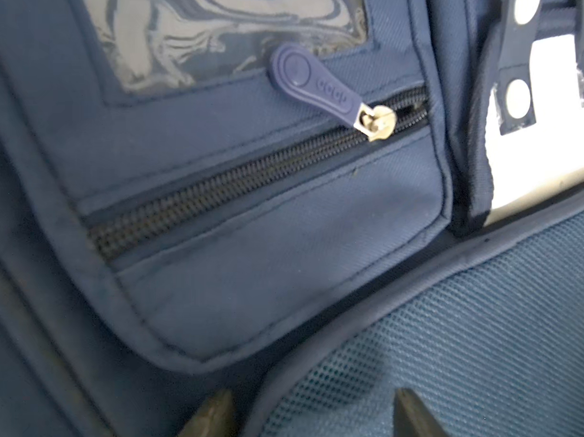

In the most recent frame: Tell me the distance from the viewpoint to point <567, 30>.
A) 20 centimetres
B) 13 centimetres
B) 13 centimetres
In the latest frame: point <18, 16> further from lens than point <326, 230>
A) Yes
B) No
B) No
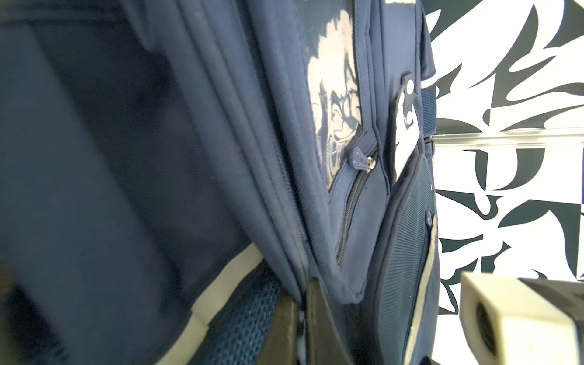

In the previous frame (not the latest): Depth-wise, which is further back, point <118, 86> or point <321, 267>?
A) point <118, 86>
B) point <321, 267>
B) point <321, 267>
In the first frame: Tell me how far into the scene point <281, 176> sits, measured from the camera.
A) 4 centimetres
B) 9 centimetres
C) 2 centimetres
B) 9 centimetres
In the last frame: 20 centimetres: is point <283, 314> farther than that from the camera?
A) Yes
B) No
B) No
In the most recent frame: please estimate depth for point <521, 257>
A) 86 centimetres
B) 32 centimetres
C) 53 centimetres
C) 53 centimetres
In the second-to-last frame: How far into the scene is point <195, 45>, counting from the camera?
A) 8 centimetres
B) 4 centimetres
A) 8 centimetres
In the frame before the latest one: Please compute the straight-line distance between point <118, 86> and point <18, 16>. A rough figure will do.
2 centimetres
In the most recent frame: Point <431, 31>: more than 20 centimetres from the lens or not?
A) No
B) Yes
B) Yes
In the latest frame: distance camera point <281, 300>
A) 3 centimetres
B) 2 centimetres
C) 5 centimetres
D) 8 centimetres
D) 8 centimetres
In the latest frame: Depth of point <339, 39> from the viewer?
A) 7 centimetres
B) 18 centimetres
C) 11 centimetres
C) 11 centimetres
